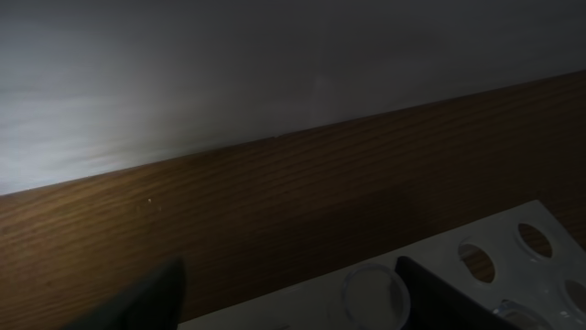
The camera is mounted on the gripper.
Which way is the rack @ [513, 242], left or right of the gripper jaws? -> Right.
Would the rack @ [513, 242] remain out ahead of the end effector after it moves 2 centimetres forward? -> Yes.
